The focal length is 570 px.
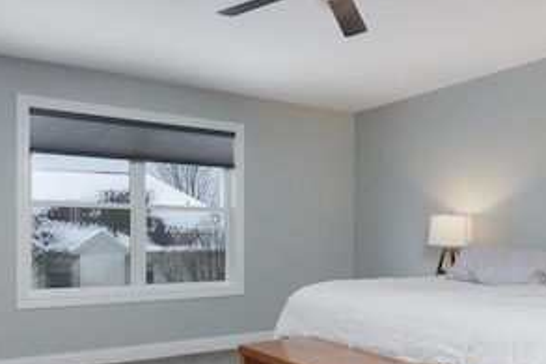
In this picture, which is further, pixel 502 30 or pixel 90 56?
pixel 90 56

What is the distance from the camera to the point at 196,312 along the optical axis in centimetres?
494

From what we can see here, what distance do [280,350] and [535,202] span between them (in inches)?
99.6

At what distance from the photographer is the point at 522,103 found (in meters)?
4.27

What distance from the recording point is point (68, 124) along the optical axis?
15.0ft

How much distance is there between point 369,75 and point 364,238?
1.81 metres

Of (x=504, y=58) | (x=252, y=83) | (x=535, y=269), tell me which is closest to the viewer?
(x=535, y=269)

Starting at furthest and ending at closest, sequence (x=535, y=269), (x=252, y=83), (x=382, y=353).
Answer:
(x=252, y=83) → (x=535, y=269) → (x=382, y=353)

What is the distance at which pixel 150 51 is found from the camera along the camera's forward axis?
417 cm

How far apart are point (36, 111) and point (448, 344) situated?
3530 mm

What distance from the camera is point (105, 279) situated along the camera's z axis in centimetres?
469

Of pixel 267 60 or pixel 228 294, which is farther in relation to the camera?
pixel 228 294

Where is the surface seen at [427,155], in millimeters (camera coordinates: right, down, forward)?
(1398, -221, 5080)

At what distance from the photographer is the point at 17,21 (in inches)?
145

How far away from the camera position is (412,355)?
2335 millimetres

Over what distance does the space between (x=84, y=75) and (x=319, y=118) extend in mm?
2227

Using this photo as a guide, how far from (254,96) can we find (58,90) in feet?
5.46

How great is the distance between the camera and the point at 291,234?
5492 millimetres

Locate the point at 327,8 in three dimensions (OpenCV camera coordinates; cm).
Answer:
(32, -96, 333)

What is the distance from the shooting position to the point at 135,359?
460 cm

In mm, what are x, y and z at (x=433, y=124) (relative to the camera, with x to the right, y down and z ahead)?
(1432, -497, 5046)

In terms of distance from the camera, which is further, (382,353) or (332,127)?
(332,127)

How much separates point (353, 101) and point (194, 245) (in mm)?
2008
